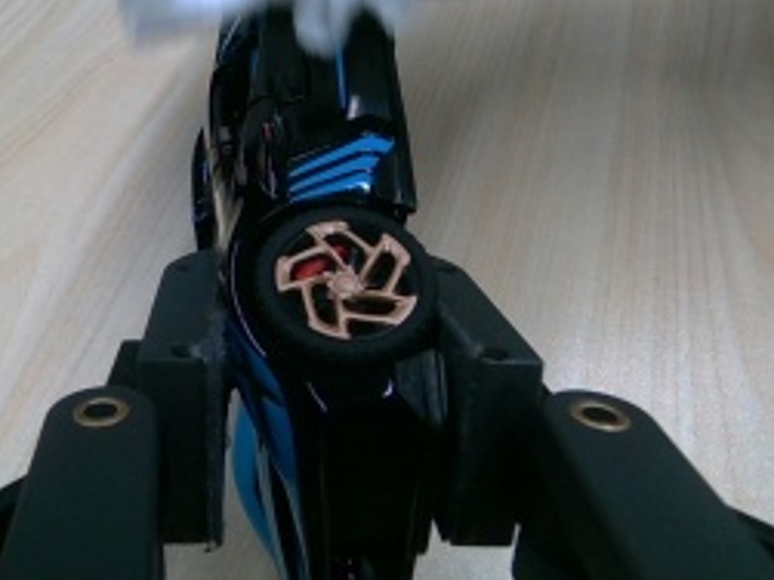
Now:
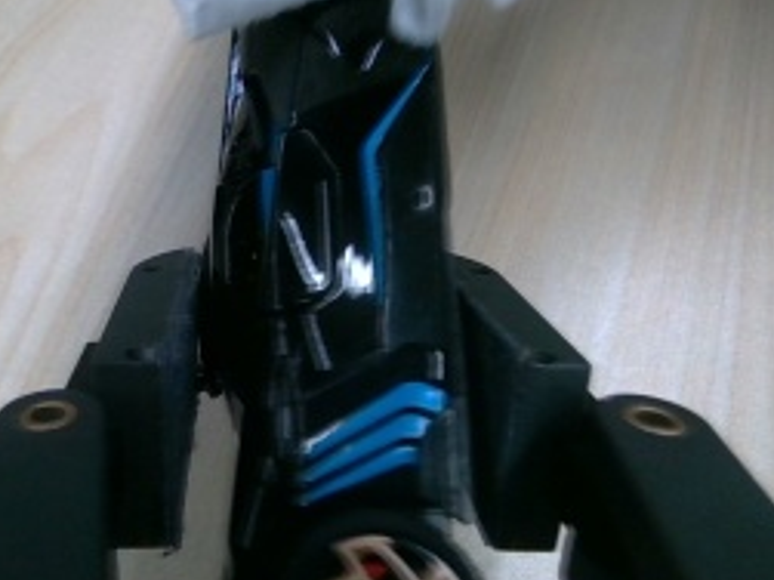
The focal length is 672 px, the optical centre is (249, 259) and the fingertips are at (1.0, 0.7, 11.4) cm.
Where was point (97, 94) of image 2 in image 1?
[33, 238]
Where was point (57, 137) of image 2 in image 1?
out of view
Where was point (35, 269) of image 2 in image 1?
out of view
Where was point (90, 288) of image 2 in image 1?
[7, 439]
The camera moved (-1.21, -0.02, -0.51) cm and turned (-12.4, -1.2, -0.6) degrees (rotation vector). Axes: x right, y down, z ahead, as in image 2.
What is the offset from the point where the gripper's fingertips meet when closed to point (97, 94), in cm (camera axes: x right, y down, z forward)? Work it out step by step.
In image 1: (33, 238)
Lens distortion: small
Without the rotation = (33, 238) rotated by (12.4, 1.2, 0.6) degrees = (43, 87)
Shift in x = 43 - 97 = -54 px
Pixels from centre = 43 - 249 = -206 px
Depth = (focal length * move right - pixels from centre * move ahead) / shift = (672 * (-1.21) - (-206) * (-0.51)) / (-54) = (-813.12 - 105.06) / (-54) = -918.18 / (-54) = 17.0 cm
Right of the camera = (x - centre x) * depth / focal length = (97 - 249) * 17.0 / 672 = -3.8 cm
Down from the camera = (y - centre y) * depth / focal length = (94 - 259) * 17.0 / 672 = -4.2 cm
Offset = (right, down, depth) - fingertips = (-3.8, -4.2, 17.0) - (1.0, 0.7, 11.4) = (-4.8, -4.9, 5.6) cm
Is that point where the fingertips would close? no
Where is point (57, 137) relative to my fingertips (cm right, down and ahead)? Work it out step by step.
In image 1: out of view, so can't triangulate
Depth: about 16.9 cm
Right of the camera = (x - centre x) * depth / focal length = (57 - 249) * 16.9 / 672 = -4.8 cm
Down from the camera = (y - centre y) * depth / focal length = (137 - 259) * 16.9 / 672 = -3.1 cm
Offset = (right, down, depth) - fingertips = (-4.8, -3.1, 16.9) - (1.0, 0.7, 11.4) = (-5.8, -3.8, 5.5) cm
Is that point where the fingertips would close? no
